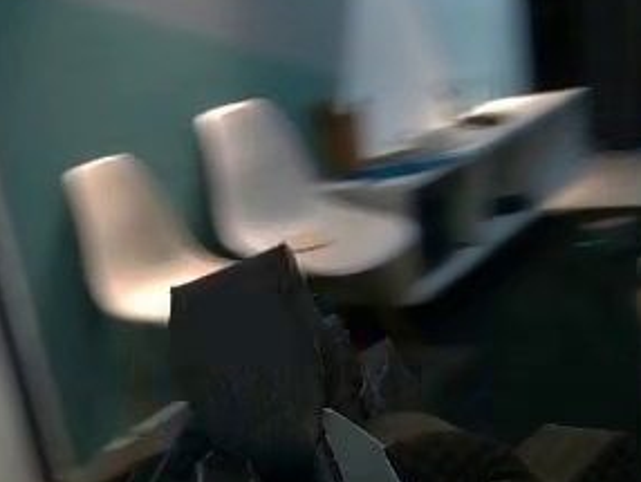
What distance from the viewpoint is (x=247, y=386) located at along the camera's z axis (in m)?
0.105

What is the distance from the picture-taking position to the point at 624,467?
0.139m

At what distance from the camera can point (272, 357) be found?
0.107m

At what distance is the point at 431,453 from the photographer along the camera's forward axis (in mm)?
125
